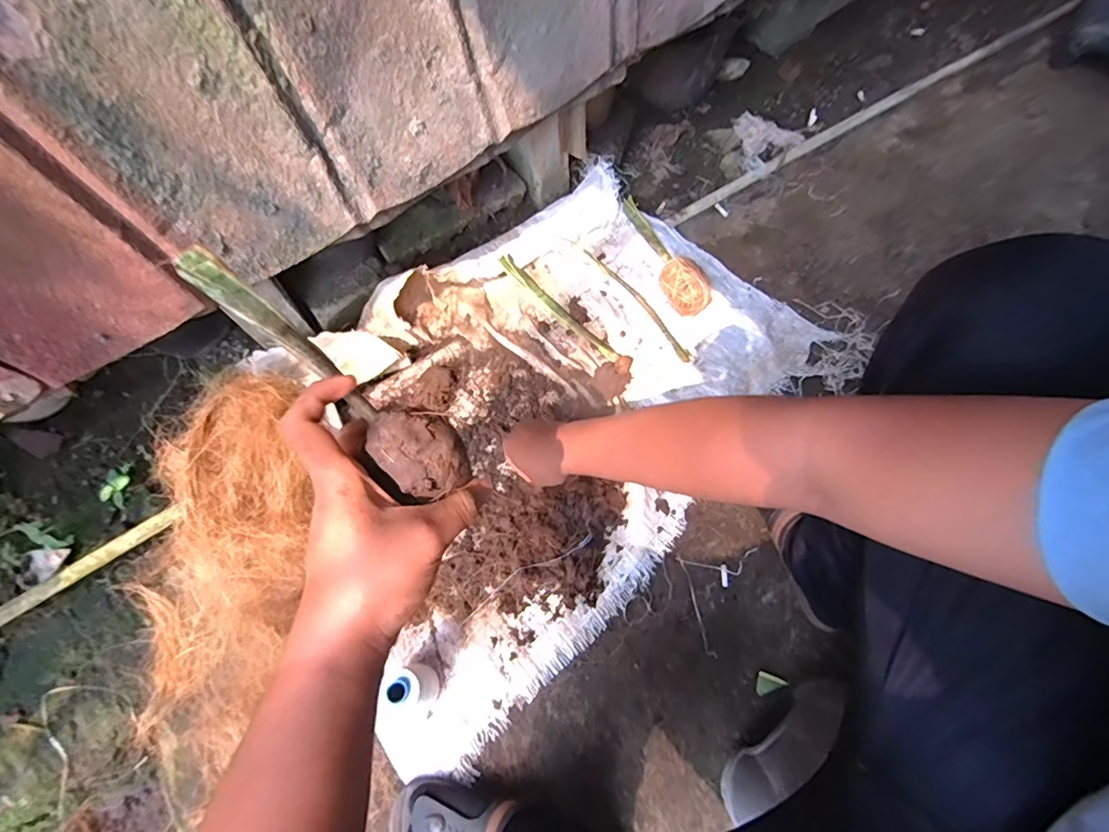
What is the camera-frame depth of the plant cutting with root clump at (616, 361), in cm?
82.9
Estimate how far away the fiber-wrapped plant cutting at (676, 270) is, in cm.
86.1
